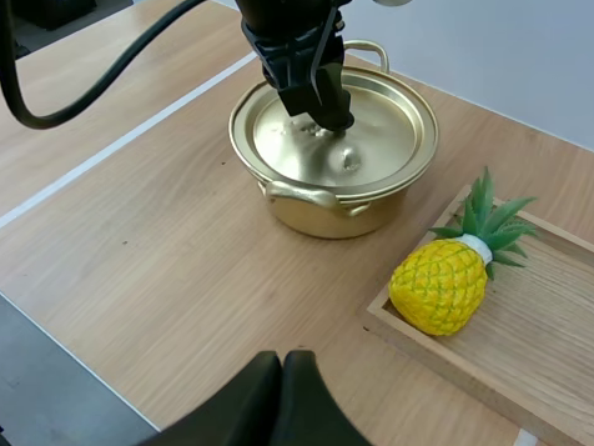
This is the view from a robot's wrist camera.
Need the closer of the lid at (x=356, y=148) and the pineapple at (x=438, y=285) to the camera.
pineapple

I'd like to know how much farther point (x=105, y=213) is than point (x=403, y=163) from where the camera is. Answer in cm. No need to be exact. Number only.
7

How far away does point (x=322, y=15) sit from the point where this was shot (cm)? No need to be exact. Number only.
30

